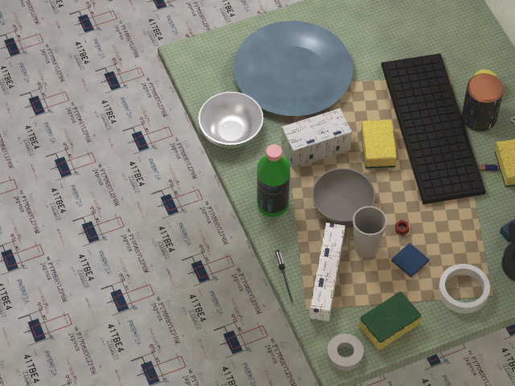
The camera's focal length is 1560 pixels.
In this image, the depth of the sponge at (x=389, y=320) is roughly 9.7 ft.
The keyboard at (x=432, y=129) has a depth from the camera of 10.6 ft.
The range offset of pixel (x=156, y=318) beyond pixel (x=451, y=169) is 2.1 ft.
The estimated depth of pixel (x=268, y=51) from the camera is 11.0 ft.
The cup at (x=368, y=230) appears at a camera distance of 10.1 ft.
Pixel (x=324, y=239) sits 10.0 ft from the camera.
